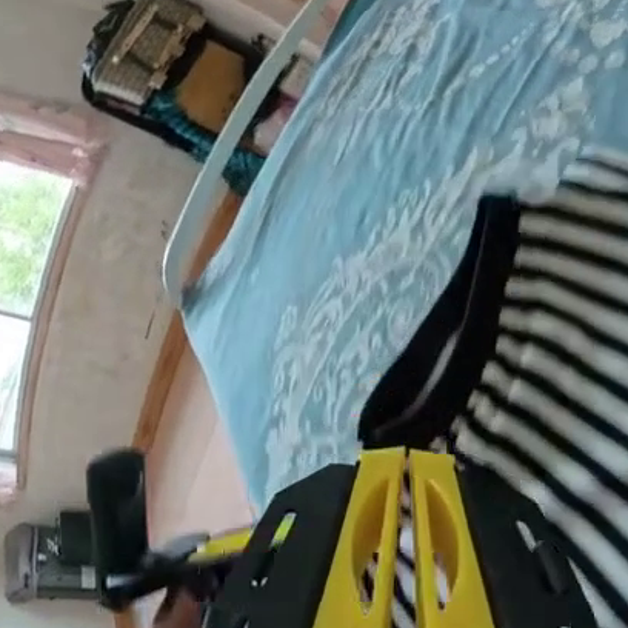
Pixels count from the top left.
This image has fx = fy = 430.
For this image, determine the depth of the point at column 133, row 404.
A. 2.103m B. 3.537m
B.
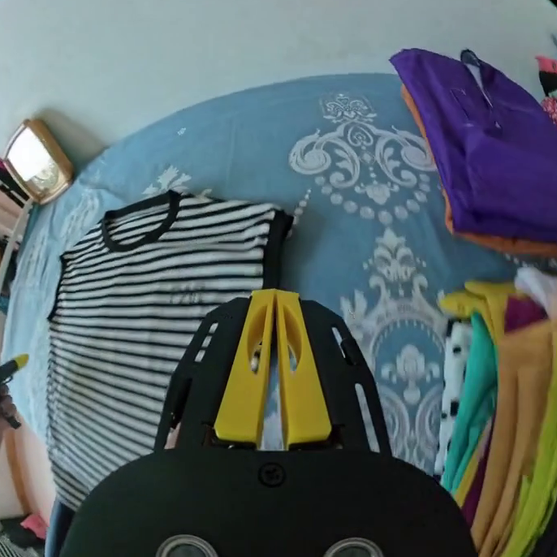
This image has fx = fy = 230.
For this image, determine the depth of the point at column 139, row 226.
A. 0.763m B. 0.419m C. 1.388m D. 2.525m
B.
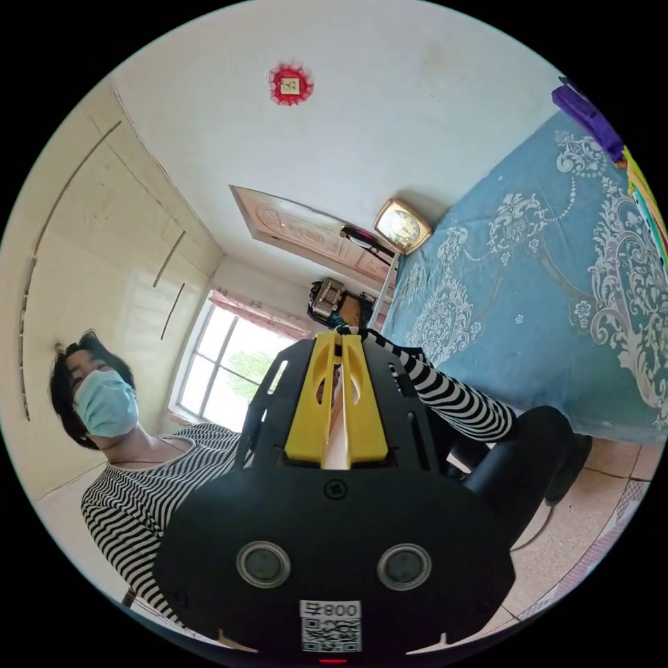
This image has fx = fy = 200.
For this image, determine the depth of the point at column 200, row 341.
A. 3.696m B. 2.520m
A.
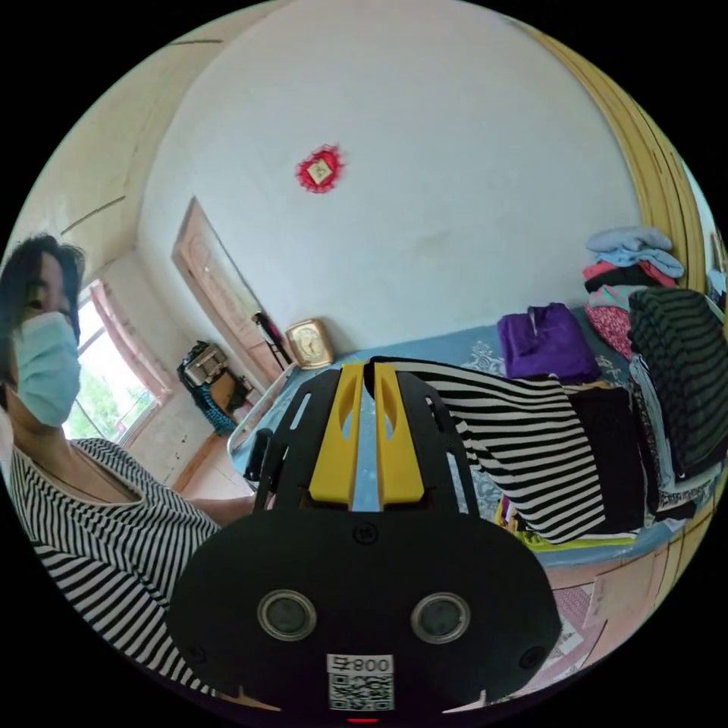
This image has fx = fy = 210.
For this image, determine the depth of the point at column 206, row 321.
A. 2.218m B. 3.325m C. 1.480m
A.
